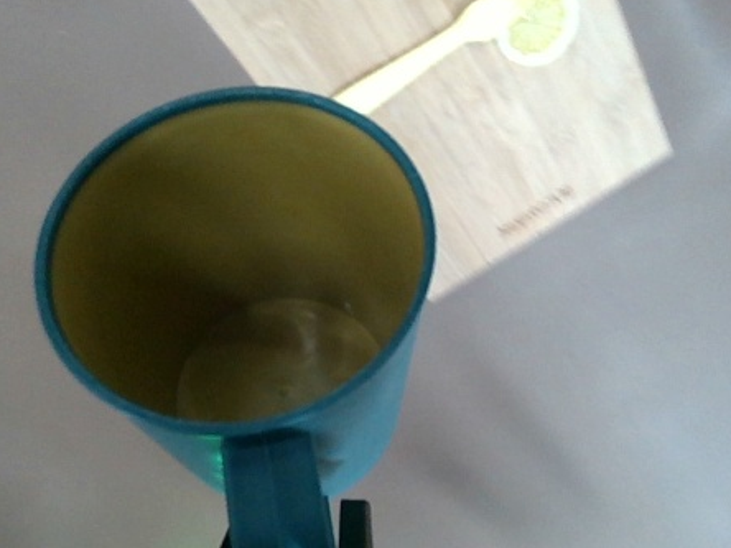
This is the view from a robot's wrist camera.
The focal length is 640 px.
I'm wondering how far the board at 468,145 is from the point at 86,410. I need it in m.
0.436 m
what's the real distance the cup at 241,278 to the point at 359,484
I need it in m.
0.587 m
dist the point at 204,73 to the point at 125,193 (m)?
0.331 m
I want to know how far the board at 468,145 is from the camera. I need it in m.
0.511 m
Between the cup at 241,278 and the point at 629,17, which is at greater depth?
the point at 629,17
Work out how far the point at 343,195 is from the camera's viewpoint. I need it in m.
0.167 m
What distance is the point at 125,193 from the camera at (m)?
0.155 m
